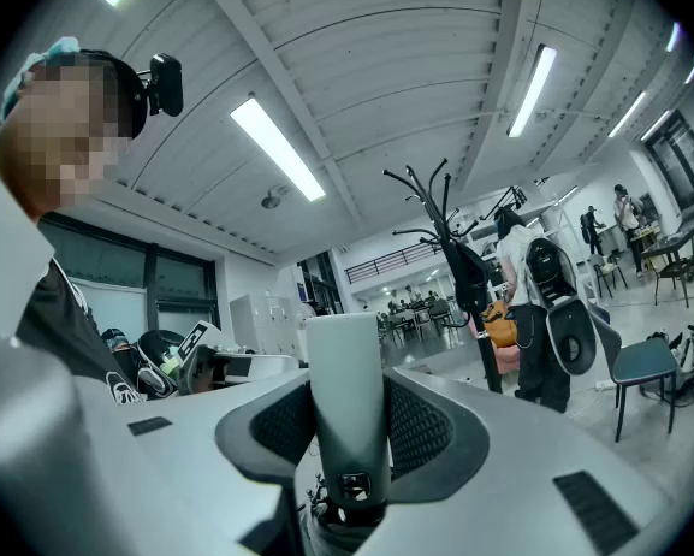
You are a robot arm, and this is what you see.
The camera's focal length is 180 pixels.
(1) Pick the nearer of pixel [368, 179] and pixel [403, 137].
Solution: pixel [403, 137]
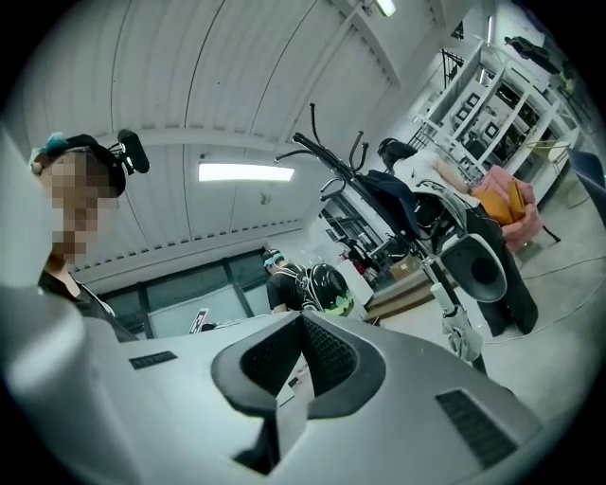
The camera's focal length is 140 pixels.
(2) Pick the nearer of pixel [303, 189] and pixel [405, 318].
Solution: pixel [405, 318]
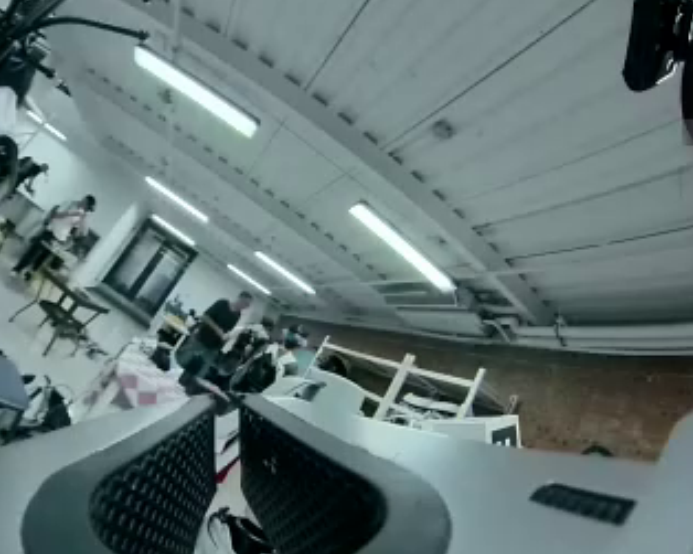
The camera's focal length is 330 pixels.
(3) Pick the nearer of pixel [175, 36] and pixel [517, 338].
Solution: pixel [175, 36]
